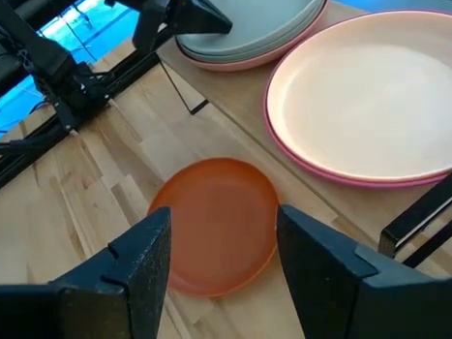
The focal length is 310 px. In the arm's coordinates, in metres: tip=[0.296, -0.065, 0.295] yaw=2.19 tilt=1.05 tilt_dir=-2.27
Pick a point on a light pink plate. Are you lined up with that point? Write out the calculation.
Light pink plate: at (380, 102)
Going straight down, the gripper lands at: (318, 337)
Offset right in the image ~ 0.104 m
Offset up in the image ~ 0.156 m
Image right, in the arm's axes = (cos(yaw), sin(yaw)) = (cos(2.19), sin(2.19)) = (-0.580, 0.814)
Image up, in the arm's axes = (-sin(yaw), cos(yaw)) = (-0.814, -0.580)
Move = offset right * image right + offset up * image up = 0.104 * (-0.580, 0.814) + 0.156 * (-0.814, -0.580) = (-0.187, -0.006) m
Target = tip + move = (0.296, -0.065) + (-0.187, -0.006) = (0.109, -0.071) m
Distance to move = sqrt((-0.187)**2 + (-0.006)**2) = 0.187 m
Lined up (within 0.02 m)? 0.187 >= 0.02, so no
